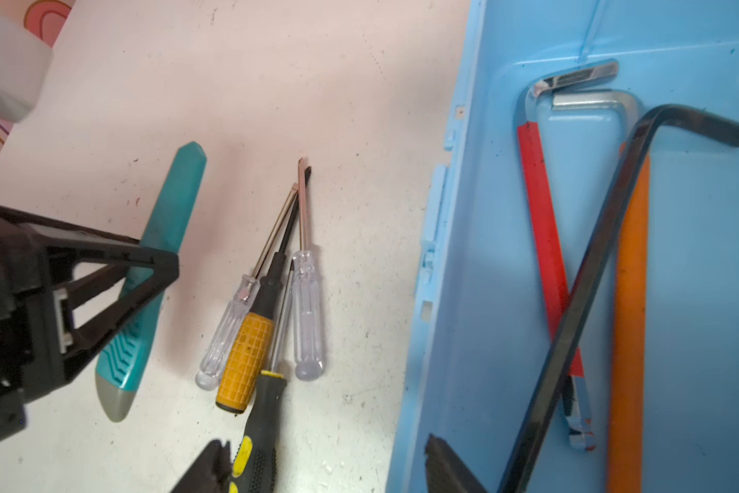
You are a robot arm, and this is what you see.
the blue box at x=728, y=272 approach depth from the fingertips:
7.0 centimetres
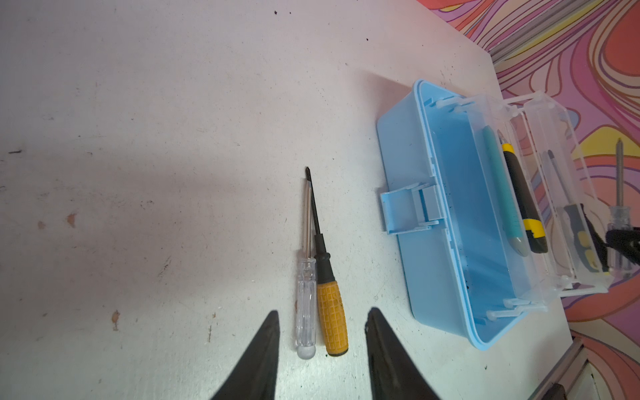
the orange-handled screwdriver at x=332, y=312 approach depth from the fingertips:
7.0 centimetres
